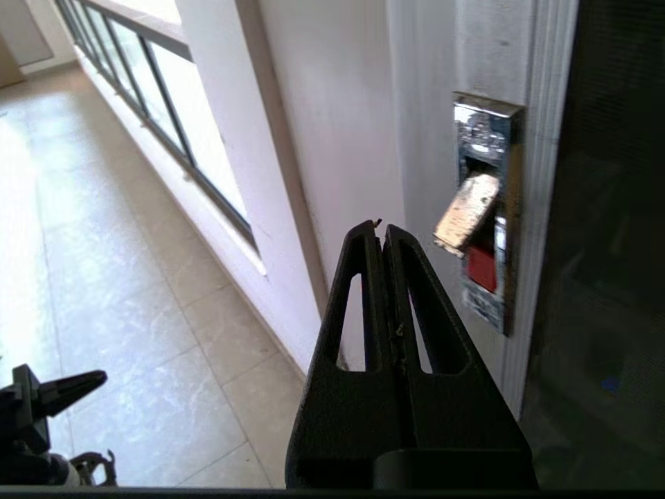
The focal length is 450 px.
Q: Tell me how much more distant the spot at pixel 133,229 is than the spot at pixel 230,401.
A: My estimate is 114 centimeters.
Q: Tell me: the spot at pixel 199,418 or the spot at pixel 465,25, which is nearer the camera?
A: The spot at pixel 465,25 sits closer.
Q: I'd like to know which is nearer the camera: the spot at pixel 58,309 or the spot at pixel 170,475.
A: The nearer one is the spot at pixel 170,475.
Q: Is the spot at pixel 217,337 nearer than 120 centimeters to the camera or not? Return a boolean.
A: False
